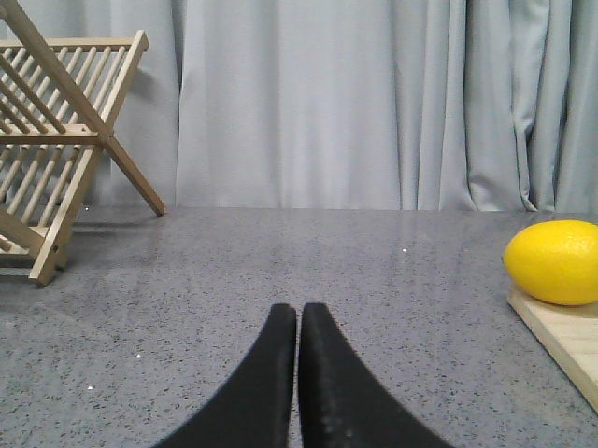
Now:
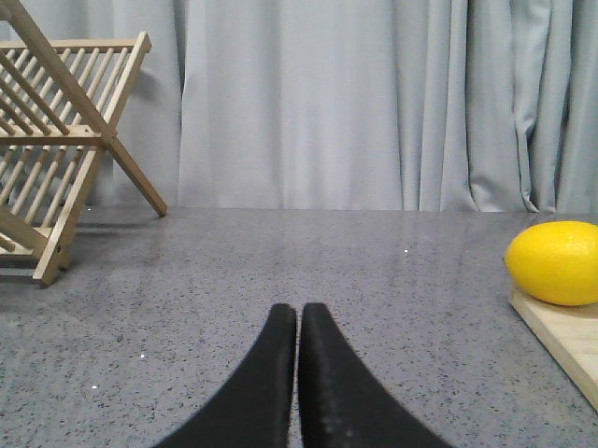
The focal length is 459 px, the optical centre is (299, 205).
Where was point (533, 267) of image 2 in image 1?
[531, 266]
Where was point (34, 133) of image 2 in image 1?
[30, 132]
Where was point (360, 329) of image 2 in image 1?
[358, 328]
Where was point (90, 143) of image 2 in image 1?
[87, 142]
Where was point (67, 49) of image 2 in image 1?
[64, 47]
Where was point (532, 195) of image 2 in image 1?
[530, 194]
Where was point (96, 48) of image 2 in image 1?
[93, 46]
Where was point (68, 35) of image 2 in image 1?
[65, 33]
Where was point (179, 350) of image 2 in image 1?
[176, 350]
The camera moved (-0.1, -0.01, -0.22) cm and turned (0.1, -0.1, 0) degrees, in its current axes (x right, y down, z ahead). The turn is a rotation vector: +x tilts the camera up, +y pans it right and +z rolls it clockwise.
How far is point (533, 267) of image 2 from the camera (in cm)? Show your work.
In image 1: (531, 266)
Lens distortion: small
Without the rotation = (531, 266) rotated by (-0.1, 0.1, 0) degrees = (532, 267)
Parallax in x = 532 − 533 = -1 px, too small to triangulate
Depth by eye ≈ 35.9 cm
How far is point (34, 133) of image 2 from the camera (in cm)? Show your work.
In image 1: (30, 132)
Lens distortion: small
Without the rotation = (30, 132) rotated by (-0.1, 0.1, 0) degrees = (31, 133)
Parallax in x = 31 − 34 = -3 px, too small to triangulate
Depth by eye ≈ 53.9 cm
